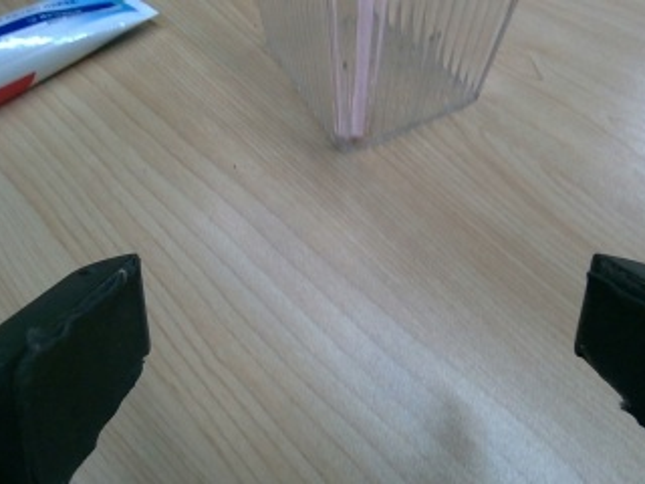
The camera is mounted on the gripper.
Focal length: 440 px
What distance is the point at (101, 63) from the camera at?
25.3 centimetres from the camera.
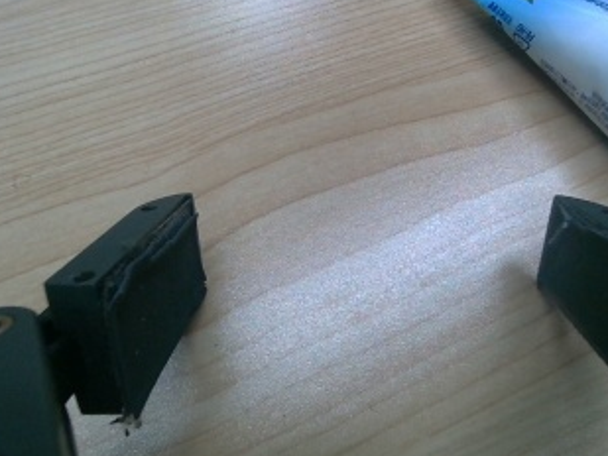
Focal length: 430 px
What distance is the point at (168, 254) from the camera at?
8.0 centimetres from the camera.
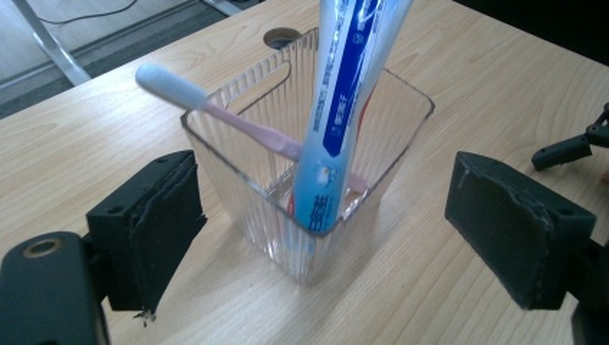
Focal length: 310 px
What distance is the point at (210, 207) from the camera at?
25.3 centimetres from the camera.
